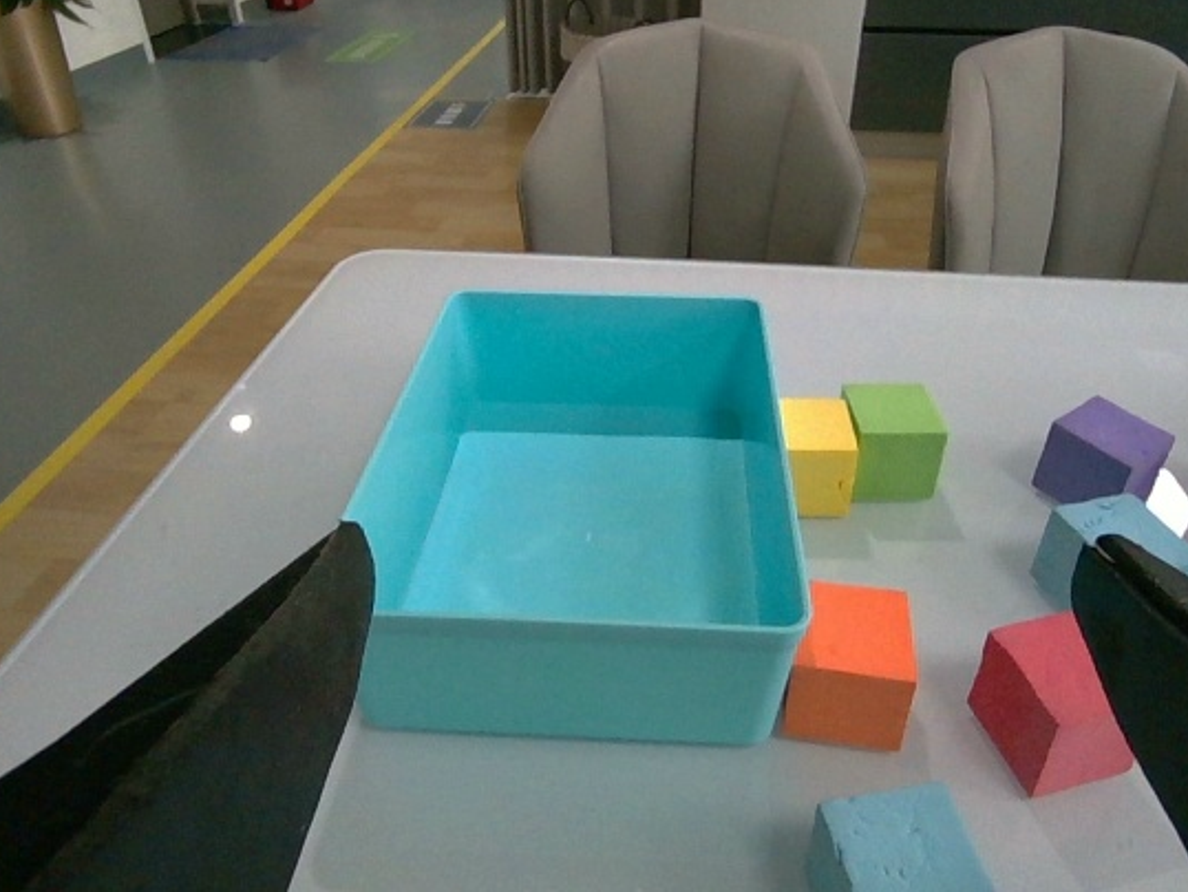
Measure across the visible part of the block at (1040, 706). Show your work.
Physical span ≈ 8.2 cm
Opposite edges: (1006, 624), (1074, 785)
Span in pixels = sqrt((1074 - 1006)^2 + (785 - 624)^2) = 175 px
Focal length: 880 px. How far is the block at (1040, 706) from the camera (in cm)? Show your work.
Depth = focal length * physical span / span in pixels = 880 * 8.2 / 175 = 41.2 cm
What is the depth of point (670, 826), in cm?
42.1
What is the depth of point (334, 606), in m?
0.090
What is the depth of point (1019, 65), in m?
1.024
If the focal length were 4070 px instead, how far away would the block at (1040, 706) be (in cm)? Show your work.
Depth = focal length * physical span / span in pixels = 4070 * 8.2 / 175 = 190.7 cm
